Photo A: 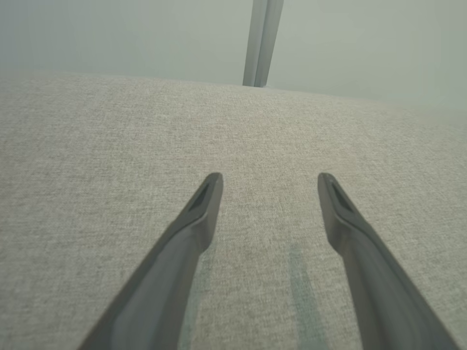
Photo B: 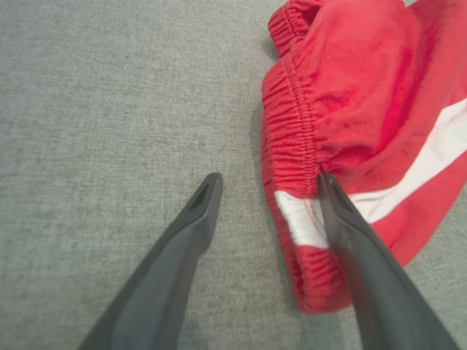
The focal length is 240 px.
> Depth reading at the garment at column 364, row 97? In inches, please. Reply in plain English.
3.8 inches from the camera.
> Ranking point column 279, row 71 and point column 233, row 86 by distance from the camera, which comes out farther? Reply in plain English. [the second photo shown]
The farther one is point column 233, row 86.
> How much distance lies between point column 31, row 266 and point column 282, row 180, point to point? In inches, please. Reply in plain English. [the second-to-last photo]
It comes to 5.6 inches.
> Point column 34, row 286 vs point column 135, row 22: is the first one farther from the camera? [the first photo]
No
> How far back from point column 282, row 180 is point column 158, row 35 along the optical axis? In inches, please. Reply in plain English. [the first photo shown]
14.2 inches more distance.
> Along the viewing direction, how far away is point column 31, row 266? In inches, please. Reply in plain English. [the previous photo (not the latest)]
I'd say 4.5 inches.
